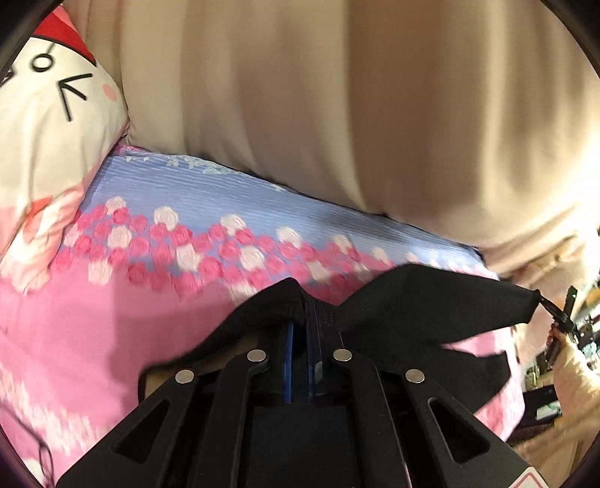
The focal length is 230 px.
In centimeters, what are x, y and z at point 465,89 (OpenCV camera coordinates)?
(16.9, -16.8, 15.0)

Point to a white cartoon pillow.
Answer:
(48,131)

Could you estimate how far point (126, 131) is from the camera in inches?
9.36

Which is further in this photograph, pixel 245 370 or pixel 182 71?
pixel 182 71

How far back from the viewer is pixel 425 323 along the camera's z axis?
0.742 ft

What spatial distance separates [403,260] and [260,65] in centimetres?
43.2

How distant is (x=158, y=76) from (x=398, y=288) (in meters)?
0.375

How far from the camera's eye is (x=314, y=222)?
0.397 meters

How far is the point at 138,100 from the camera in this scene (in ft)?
0.637

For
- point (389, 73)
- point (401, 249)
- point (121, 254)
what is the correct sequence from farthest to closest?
point (401, 249) → point (121, 254) → point (389, 73)

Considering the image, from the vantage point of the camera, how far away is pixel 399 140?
9.74 inches

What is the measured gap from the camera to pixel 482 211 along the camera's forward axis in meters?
0.329

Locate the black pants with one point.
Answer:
(420, 300)

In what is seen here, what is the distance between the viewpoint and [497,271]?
0.689m

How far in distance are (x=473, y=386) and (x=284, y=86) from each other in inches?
15.80

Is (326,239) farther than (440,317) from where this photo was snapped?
Yes

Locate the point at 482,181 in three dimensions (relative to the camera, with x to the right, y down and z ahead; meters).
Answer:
(0.271, -0.107, 0.261)

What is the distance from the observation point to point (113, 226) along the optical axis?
23.2cm

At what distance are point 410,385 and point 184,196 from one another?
34.5 cm
